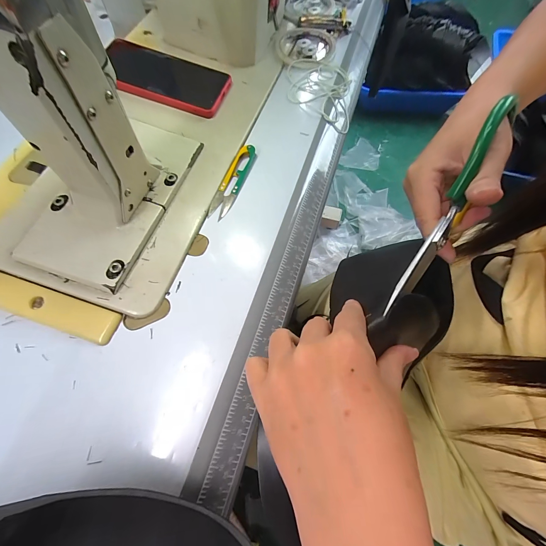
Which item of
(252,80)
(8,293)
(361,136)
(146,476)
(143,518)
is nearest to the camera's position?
(143,518)

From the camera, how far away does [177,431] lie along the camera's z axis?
0.675 ft

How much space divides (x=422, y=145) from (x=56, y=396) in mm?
1631

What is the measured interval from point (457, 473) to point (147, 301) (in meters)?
0.340

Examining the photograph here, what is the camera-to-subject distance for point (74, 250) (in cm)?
25.0

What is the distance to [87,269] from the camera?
0.801 ft

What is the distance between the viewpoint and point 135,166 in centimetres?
24.7

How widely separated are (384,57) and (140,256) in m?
0.630

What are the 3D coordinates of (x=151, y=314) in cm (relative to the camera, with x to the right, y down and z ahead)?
(-11.1, 3.8, 24.4)

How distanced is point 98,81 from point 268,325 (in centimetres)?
22.3

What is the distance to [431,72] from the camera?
119.0cm

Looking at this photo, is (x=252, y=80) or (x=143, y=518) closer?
(x=143, y=518)

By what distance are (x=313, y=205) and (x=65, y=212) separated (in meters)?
0.255

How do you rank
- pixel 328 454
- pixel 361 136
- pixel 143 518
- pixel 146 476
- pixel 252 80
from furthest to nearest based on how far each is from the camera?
pixel 361 136
pixel 252 80
pixel 146 476
pixel 143 518
pixel 328 454

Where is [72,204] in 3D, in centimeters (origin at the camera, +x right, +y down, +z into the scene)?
(-19.8, -6.7, 26.3)

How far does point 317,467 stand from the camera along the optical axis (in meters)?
0.117

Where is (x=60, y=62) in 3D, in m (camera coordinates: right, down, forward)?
(-0.121, -0.121, 0.153)

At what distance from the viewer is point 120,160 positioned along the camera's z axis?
22.6cm

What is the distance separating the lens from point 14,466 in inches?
7.53

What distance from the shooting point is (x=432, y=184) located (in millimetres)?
205

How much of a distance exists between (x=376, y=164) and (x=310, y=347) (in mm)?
1400

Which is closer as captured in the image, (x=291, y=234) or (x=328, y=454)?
(x=328, y=454)
